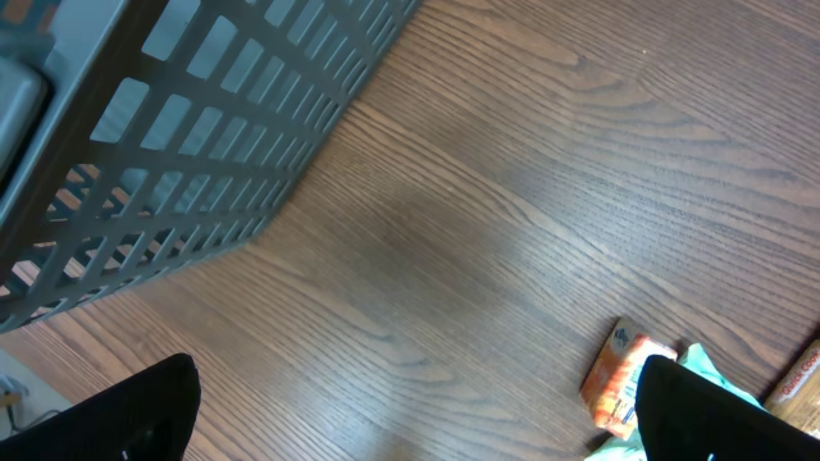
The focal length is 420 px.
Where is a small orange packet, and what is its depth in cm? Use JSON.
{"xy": [610, 384], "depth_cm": 29.7}
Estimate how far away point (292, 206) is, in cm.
38.6
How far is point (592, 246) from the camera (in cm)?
34.2
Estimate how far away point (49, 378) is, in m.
0.442
